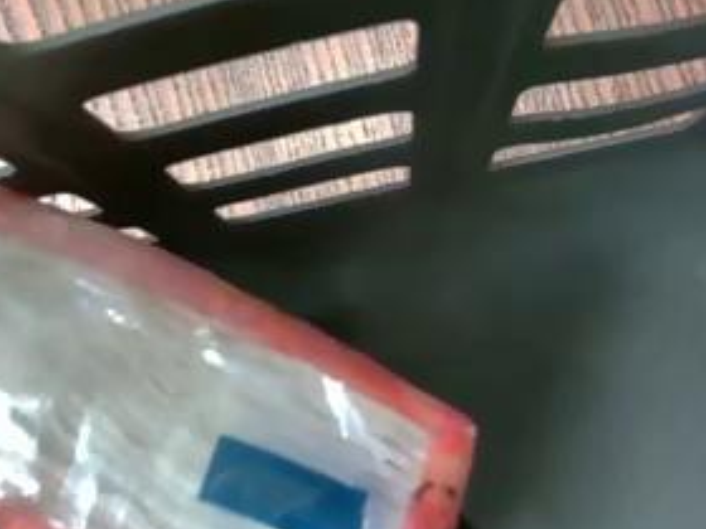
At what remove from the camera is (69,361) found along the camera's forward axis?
7.7 cm

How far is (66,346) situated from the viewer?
0.252 feet

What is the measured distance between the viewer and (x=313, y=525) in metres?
0.073

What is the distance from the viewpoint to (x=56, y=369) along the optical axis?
0.251ft

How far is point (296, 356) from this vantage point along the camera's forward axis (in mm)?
78

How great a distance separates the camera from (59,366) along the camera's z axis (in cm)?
7.6

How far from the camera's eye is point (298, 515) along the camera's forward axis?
73 mm

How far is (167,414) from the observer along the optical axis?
7.6 cm
